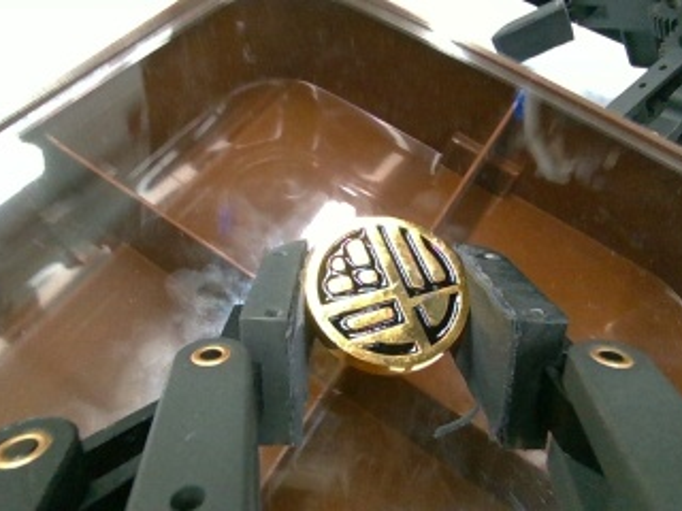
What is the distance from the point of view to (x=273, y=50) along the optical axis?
22.3 cm

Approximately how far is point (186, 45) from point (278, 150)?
5.7 cm

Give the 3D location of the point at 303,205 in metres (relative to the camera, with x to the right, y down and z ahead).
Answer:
(-0.016, -0.022, 0.202)

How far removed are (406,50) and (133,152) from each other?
121 mm

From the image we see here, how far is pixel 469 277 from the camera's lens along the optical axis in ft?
0.305

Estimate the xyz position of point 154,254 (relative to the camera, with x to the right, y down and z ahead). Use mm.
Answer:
(-71, 0, 176)

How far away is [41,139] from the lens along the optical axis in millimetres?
154

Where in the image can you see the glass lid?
(209,192)

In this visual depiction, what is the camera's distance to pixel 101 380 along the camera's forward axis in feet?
0.522

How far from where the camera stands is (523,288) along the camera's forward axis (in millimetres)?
83

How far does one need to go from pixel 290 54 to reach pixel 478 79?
94 millimetres

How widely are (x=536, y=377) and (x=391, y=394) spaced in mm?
100

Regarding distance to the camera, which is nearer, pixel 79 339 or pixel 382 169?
pixel 79 339

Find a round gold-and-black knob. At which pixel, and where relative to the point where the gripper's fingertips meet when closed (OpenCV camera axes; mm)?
[384,294], offset (-1, 0, -20)

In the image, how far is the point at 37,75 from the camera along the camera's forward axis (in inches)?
8.79

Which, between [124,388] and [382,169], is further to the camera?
[382,169]

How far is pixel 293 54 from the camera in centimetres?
22.5

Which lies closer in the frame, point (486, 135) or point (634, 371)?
point (634, 371)

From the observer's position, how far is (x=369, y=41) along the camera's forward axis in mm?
198
